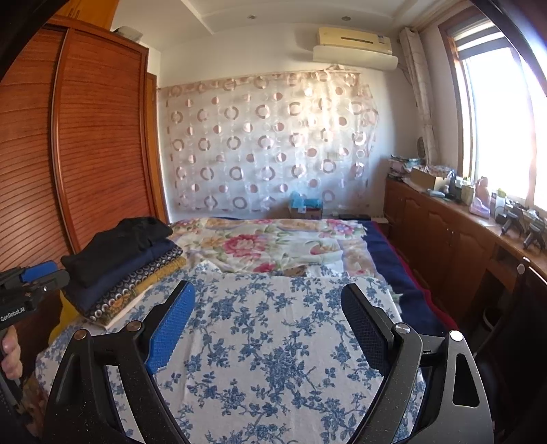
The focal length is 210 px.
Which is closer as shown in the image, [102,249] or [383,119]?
[102,249]

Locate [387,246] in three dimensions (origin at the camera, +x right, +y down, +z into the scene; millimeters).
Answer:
(683, 117, 1072)

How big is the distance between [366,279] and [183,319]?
42.7 centimetres

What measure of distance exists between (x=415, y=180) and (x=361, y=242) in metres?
0.893

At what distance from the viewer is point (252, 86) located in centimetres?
173.4

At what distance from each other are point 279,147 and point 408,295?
5.599 ft

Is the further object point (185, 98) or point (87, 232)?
point (185, 98)

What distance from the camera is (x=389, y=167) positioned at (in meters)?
1.881

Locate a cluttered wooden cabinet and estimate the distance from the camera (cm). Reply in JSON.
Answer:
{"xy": [444, 239], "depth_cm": 102.1}

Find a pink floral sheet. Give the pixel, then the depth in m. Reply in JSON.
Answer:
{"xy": [273, 242], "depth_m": 1.228}

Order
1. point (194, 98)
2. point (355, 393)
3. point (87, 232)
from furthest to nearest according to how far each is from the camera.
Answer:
point (194, 98) > point (87, 232) > point (355, 393)

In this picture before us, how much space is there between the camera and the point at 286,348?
28.7 cm

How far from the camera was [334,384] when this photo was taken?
0.707 ft

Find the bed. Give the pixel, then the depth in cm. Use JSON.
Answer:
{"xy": [273, 341], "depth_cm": 30.1}

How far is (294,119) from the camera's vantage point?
72.04 inches

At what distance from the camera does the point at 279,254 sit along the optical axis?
1.103 meters

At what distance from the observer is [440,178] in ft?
3.880

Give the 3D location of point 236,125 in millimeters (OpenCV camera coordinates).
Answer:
(-320, -992, 1898)

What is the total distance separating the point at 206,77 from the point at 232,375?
7.777 ft

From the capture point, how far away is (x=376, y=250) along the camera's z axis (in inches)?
41.20
